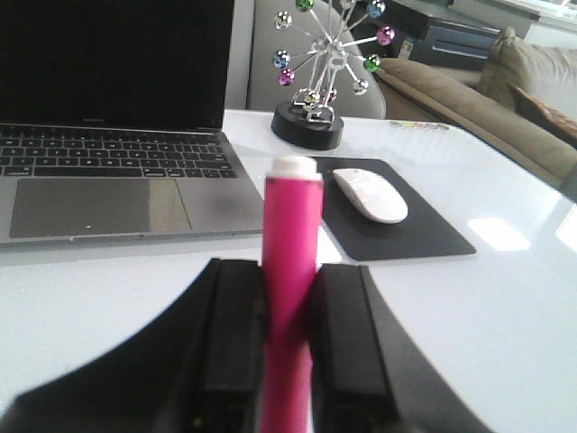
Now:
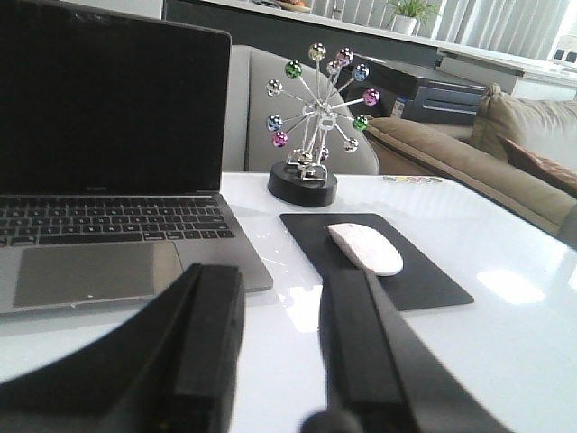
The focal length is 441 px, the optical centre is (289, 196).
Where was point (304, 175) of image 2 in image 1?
[310, 116]
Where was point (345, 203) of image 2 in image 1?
[351, 147]
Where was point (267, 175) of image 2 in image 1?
[271, 114]
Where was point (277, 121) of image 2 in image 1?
[284, 57]
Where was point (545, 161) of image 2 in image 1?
[553, 112]
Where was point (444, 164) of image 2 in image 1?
[449, 110]
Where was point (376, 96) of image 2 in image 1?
[390, 35]
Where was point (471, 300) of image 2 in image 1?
[473, 251]
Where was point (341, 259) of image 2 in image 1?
[345, 204]
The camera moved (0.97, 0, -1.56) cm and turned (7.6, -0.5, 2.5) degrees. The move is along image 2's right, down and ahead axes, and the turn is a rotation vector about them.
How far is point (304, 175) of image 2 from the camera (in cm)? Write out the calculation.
Same point in image 1: (310, 116)
Lens distortion: small
Corrected for the turn = (310, 116) rotated by (-7.6, 0.5, -2.5) degrees = (311, 174)
Shift in x = 311 - 304 = 7 px, too small to triangulate
Depth ≈ 64.9 cm
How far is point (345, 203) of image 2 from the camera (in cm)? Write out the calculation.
Same point in image 1: (351, 147)
Lens distortion: small
Corrected for the turn = (351, 147) rotated by (-7.6, 0.5, -2.5) degrees = (354, 203)
Shift in x = 354 - 345 = 9 px, too small to triangulate
Depth ≈ 68.3 cm
